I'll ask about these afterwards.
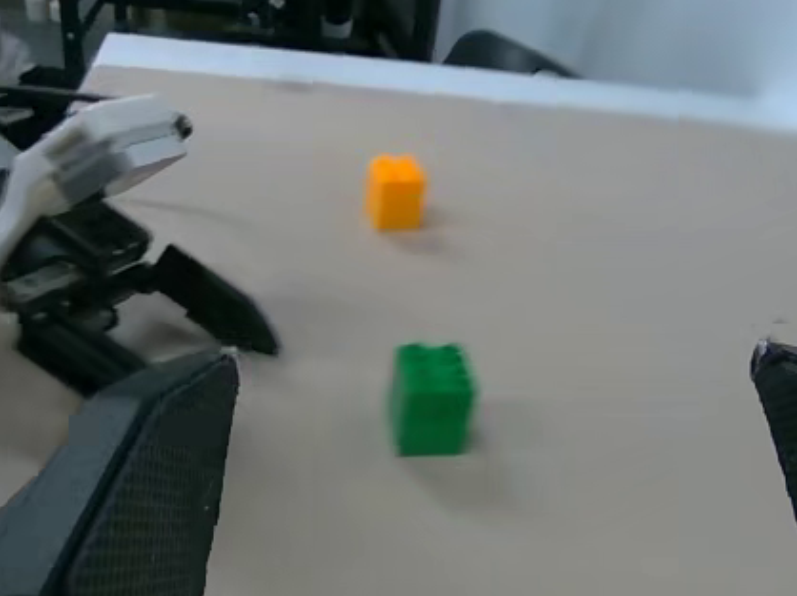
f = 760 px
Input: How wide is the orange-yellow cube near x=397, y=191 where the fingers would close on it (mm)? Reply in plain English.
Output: For the orange-yellow cube near x=397, y=191, the width is 36mm.
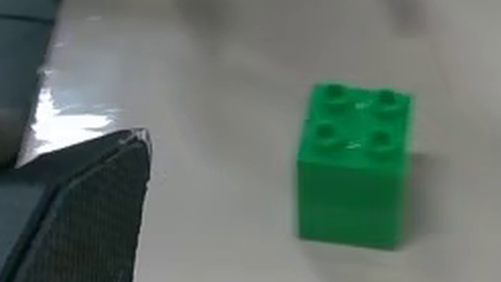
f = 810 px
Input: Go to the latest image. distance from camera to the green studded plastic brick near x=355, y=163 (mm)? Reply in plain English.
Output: In camera coordinates, the green studded plastic brick near x=355, y=163 has a depth of 214mm.
